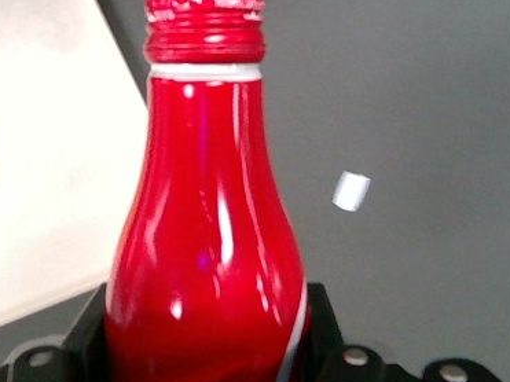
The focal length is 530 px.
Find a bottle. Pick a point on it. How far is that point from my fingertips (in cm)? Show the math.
Where the fingertips would meet: at (205, 309), depth ~ 15.5 cm
Bottle: at (206, 318), depth ~ 11.1 cm
Forward = object depth - fingertip depth = 11.1 - 15.5 = -4.4 cm
Right of the fingertips ~ 0.3 cm
Down from the fingertips ~ -1.3 cm
Straight-line distance = sqrt(forward**2 + right**2 + down**2) = sqrt((-4.4)**2 + 0.3**2 + (-1.3)**2) = 4.6 cm
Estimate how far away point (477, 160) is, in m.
0.404
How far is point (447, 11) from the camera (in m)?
0.379
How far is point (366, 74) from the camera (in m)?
0.387
